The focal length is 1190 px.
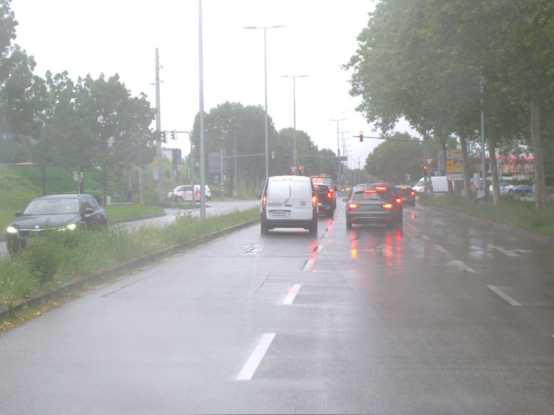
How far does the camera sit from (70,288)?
16.0 m

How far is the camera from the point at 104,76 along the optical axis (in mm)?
76755

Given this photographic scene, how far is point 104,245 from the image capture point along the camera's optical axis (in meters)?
20.5

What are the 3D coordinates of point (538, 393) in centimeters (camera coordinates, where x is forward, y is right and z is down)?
(909, 200, 141)

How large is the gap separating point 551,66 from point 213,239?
53.6ft

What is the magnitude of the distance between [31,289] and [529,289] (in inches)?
294

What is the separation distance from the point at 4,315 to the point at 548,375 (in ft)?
19.7

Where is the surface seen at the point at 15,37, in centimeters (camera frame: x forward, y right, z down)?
(4696, -1035, -671)

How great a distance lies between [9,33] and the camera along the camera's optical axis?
153 ft

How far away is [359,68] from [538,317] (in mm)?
49775

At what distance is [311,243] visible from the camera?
3578 centimetres

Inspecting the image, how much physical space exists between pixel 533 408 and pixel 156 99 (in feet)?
228

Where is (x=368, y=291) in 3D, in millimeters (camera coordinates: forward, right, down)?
(17501, 1347, 1238)

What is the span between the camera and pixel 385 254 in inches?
1614

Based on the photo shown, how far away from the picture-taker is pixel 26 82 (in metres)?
45.6

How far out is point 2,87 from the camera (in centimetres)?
4878

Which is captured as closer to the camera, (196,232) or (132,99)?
(196,232)

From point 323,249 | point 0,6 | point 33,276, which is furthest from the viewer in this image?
point 0,6

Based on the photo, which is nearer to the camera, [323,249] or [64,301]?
[64,301]

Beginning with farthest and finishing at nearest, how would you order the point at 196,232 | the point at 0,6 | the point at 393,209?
the point at 0,6 > the point at 393,209 > the point at 196,232

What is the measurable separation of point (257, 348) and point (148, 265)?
34.8 ft

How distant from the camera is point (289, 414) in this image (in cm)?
823

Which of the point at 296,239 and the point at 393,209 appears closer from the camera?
the point at 296,239
